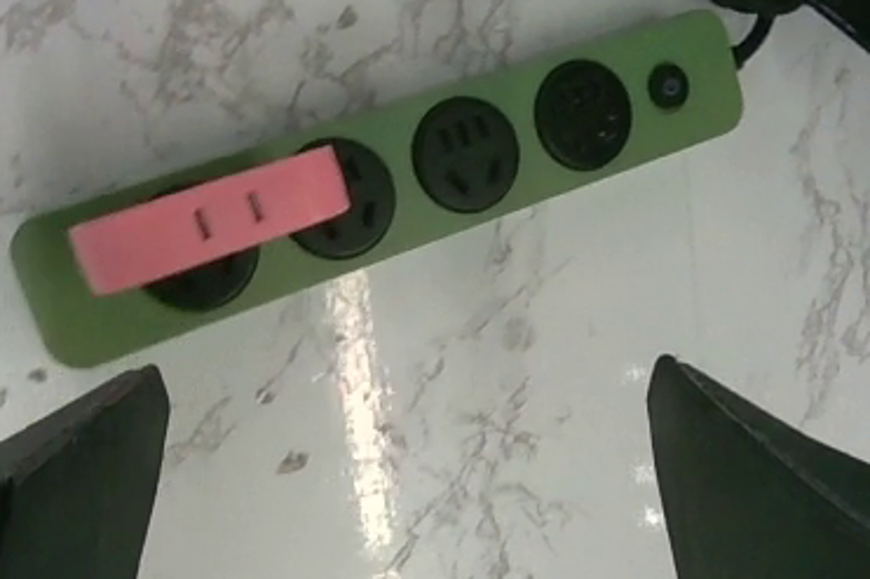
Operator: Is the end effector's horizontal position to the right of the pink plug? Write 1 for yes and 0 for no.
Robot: 1
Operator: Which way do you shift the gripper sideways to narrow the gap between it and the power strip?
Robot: right
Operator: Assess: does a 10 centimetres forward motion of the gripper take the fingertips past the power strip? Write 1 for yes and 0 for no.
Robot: 0
